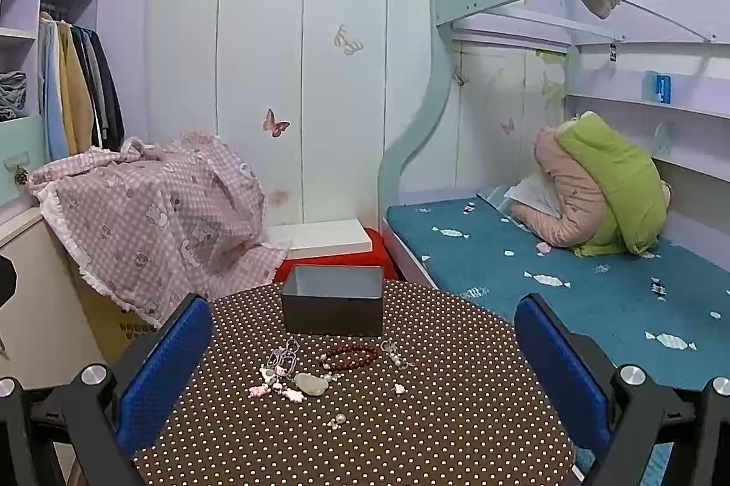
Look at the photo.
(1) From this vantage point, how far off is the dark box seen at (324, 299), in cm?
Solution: 49.6cm
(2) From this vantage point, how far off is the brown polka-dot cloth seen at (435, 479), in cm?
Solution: 27.3cm
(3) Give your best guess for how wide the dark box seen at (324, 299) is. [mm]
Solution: 140mm
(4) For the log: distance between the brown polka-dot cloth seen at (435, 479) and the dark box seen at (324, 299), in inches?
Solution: 11.2in
